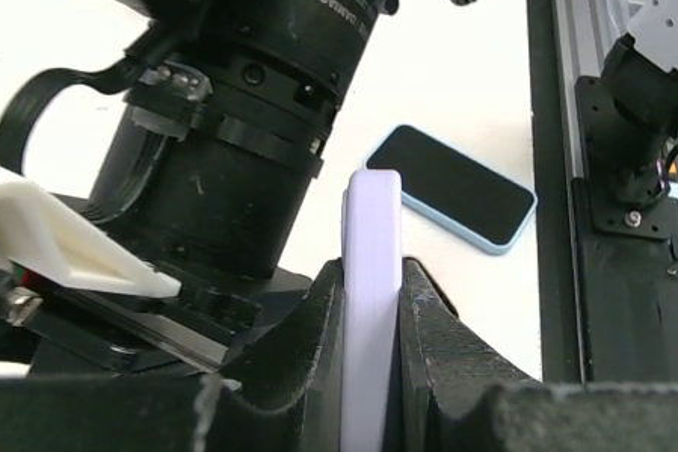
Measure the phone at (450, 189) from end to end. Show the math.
Physical size ~ 14.9 cm
Edge pixels: (377, 149), (523, 229)
Size in pixels = sqrt((523 - 377)**2 + (229 - 149)**2) = 166 px
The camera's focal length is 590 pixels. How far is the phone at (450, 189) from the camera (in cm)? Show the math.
Depth = focal length * physical size / size in pixels = 590 * 14.9 / 166 = 53.0 cm
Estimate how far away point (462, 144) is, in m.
0.571
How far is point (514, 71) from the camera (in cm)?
63.9
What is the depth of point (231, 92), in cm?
15.1
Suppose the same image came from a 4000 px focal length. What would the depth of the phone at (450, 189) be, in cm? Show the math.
Depth = focal length * physical size / size in pixels = 4000 * 14.9 / 166 = 359.0 cm
